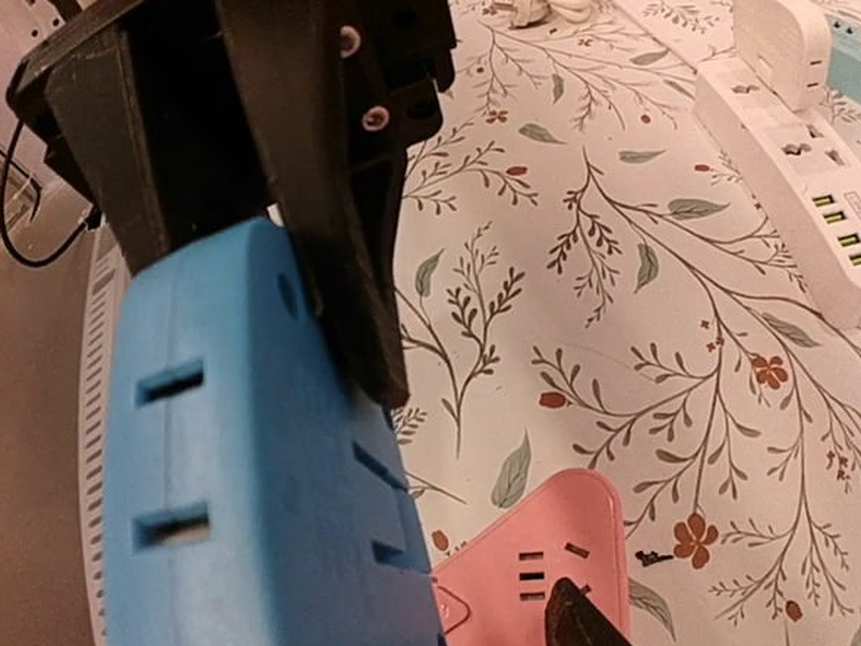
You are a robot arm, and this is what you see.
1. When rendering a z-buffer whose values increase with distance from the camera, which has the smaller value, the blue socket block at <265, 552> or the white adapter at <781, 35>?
The blue socket block.
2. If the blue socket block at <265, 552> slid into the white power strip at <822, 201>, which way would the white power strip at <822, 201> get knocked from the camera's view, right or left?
Right.
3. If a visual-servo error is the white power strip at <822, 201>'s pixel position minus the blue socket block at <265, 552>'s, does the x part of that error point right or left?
Right.
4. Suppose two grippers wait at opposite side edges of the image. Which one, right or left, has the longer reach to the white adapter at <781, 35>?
Left.
